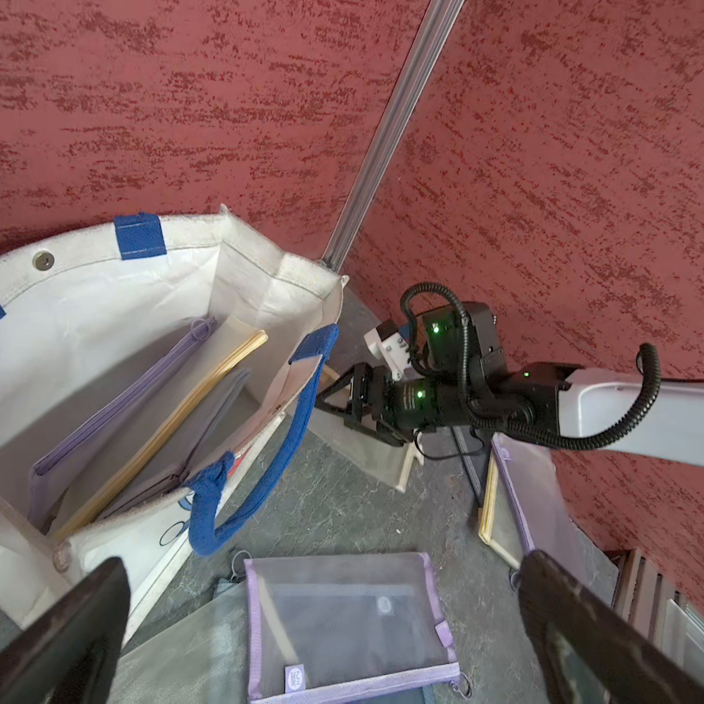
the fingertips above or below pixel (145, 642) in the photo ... above
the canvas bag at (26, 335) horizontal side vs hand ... left
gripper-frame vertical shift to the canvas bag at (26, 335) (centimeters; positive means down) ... 4
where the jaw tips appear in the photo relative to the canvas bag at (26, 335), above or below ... below
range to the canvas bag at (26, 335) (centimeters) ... 30
